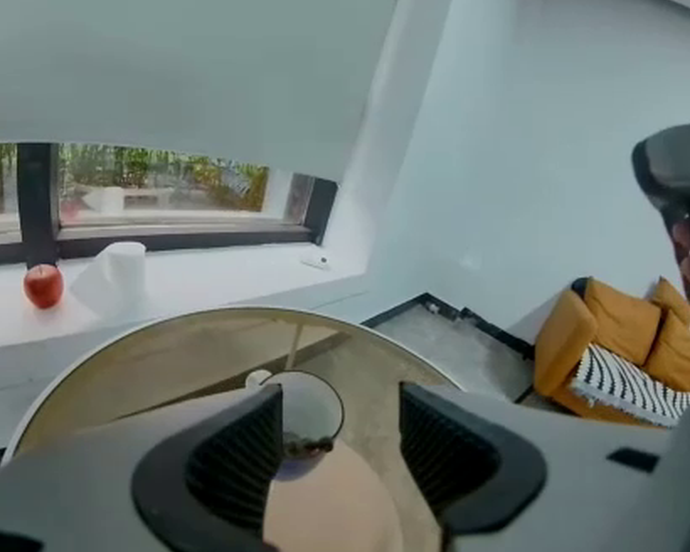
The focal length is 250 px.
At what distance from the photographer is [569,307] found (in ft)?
3.40

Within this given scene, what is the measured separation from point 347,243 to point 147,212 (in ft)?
2.34

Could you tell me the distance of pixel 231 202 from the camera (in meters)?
0.94

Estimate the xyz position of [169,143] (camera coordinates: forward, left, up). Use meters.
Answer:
(0.441, 0.379, 0.281)

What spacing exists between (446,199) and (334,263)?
719 mm

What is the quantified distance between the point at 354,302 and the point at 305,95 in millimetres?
734

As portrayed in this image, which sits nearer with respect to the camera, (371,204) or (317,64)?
(317,64)

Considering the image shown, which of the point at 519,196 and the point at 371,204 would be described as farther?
the point at 519,196

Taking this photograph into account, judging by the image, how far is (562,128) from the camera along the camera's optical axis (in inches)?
43.57

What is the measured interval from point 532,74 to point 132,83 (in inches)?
78.19

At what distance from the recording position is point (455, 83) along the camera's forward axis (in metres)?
0.78

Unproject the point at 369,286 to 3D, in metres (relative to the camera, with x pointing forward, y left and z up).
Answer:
(1.027, -0.099, -0.045)

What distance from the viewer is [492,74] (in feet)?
3.27

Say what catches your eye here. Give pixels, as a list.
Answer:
- glass cup (307,408)

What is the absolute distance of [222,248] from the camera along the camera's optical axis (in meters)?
0.76

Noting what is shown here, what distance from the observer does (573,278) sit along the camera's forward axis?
4.091ft

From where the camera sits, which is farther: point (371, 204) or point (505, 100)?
point (505, 100)

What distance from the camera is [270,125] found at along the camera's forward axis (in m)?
0.59
